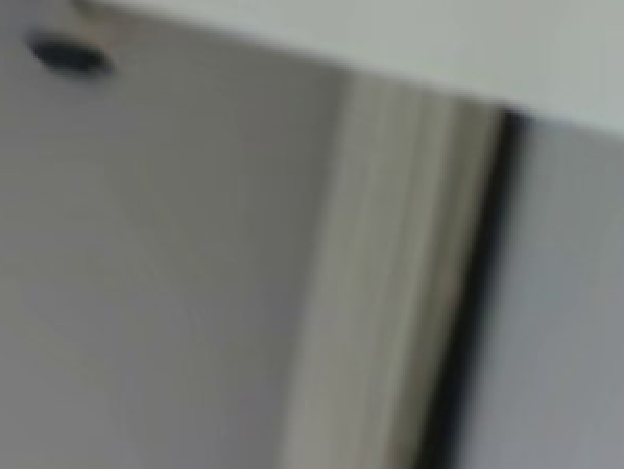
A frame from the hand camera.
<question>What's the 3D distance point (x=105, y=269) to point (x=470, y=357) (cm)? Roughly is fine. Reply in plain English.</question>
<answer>The 3D distance between point (x=105, y=269) and point (x=470, y=357) comes to 45 centimeters.</answer>
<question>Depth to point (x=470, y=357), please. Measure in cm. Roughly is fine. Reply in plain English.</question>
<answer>Point (x=470, y=357) is at a depth of 108 centimeters.</answer>
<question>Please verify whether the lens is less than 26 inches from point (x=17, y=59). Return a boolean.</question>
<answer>false</answer>
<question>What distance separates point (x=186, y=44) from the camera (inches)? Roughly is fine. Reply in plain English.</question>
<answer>The camera sees point (x=186, y=44) at a depth of 54 inches.</answer>
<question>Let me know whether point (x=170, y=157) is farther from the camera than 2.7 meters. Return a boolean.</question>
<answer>false</answer>
